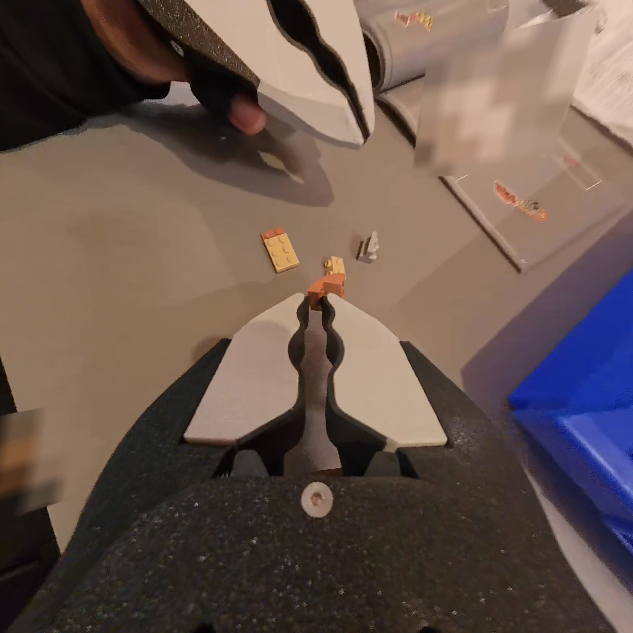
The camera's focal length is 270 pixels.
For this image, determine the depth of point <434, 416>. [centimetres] Around 7.0 cm.
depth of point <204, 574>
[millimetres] The camera is 41 mm from point <204, 574>.
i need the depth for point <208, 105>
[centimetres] Looks like 14.4 cm.
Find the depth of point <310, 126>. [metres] 0.132 m from the camera.
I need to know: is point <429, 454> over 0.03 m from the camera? yep
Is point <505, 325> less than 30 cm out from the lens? yep
